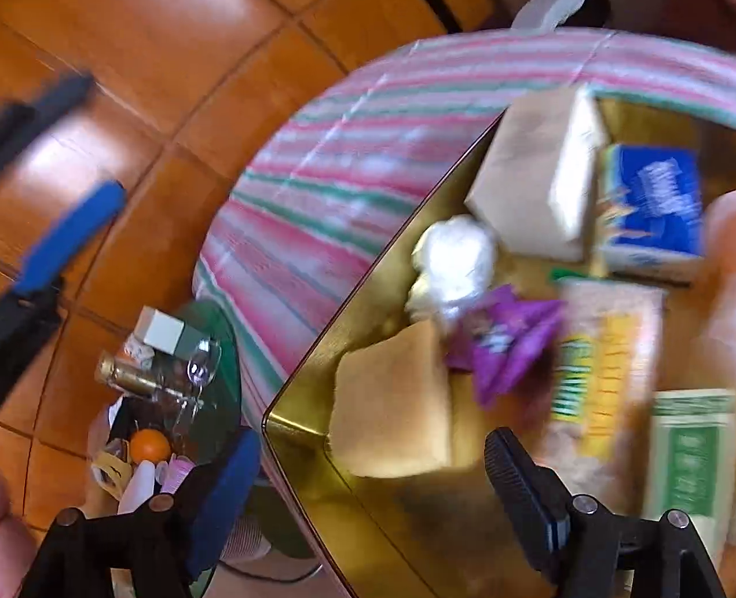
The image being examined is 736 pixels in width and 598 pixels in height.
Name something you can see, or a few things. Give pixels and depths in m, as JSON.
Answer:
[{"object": "tan square sponge", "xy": [395, 402], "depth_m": 0.159}, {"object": "striped-cloth counter", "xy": [317, 208], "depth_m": 0.377}, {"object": "shiny gold tray", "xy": [432, 555], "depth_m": 0.141}]

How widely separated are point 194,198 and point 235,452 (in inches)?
26.83

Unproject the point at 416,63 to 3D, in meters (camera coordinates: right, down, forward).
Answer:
(0.071, -0.356, 0.446)

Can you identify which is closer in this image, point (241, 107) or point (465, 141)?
point (465, 141)

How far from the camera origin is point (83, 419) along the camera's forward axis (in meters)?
0.60

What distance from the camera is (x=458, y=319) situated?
0.17 m

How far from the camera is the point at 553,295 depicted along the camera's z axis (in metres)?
0.17

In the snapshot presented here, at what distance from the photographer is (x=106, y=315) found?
1.939ft

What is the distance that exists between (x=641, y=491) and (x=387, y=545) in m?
0.12

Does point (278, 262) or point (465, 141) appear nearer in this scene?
point (465, 141)

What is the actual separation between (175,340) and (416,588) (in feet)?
1.52

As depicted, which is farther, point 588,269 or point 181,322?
point 181,322

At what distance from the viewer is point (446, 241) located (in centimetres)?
18.3

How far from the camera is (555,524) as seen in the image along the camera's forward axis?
59 millimetres

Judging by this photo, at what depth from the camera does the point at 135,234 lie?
587 mm

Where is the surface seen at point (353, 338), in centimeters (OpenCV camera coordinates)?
(-0.8, 2.2, 19.7)

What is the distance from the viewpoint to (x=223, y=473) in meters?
0.08

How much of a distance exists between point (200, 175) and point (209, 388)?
47.8 cm
